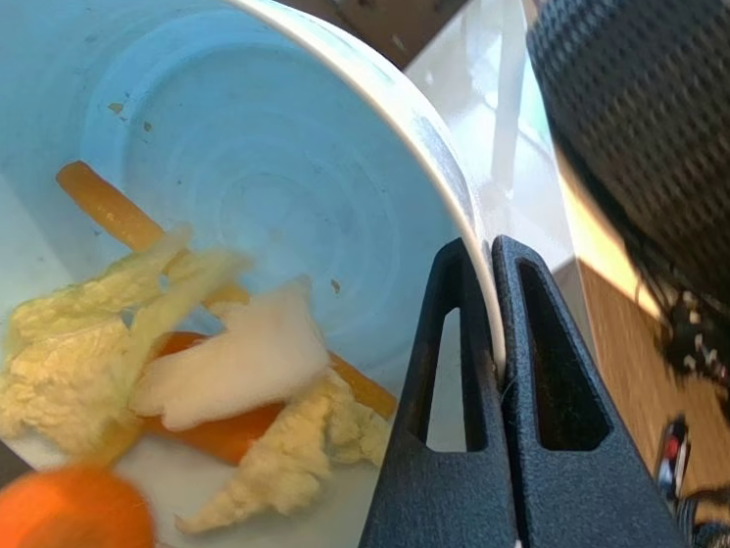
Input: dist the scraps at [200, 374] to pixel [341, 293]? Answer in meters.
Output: Just about 0.040 m.
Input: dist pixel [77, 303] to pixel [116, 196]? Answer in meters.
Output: Just about 0.026 m.
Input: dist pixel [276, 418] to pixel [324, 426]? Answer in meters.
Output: Just about 0.012 m.
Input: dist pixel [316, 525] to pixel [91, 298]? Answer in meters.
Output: Just about 0.076 m.
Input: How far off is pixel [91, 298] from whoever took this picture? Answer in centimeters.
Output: I'd estimate 15.4 cm.
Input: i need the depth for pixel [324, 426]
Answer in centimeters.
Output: It's 15.7 cm away.
